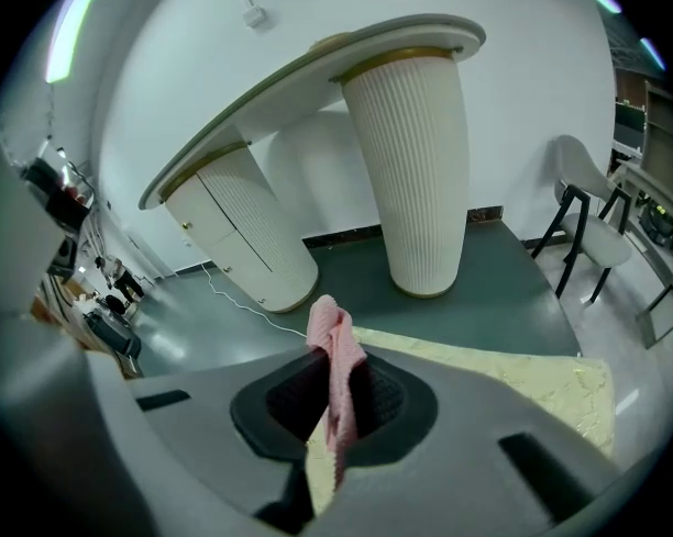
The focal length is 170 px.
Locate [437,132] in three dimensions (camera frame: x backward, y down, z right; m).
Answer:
(-0.239, -0.271, 0.202)

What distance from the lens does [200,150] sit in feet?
0.968

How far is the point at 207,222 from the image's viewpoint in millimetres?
464

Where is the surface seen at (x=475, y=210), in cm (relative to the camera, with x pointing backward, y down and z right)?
(-72.4, -31.7, 77.6)

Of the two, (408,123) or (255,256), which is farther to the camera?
(255,256)

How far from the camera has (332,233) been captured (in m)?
1.050

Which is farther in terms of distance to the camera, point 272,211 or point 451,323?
point 272,211

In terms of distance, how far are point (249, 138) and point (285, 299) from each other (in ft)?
2.367

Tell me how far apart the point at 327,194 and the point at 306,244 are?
1.332 feet

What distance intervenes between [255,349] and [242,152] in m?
0.874

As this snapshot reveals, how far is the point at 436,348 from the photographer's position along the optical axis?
145mm

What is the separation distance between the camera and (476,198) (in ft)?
2.233

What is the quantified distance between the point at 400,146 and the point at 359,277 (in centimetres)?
62.7

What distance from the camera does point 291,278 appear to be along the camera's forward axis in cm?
74.9

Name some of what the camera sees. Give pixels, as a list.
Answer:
- seat [599,239]
- cloth [333,346]

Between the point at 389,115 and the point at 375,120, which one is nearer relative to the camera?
the point at 389,115

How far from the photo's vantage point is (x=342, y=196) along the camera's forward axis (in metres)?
0.857

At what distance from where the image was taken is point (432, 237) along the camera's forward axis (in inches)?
16.80
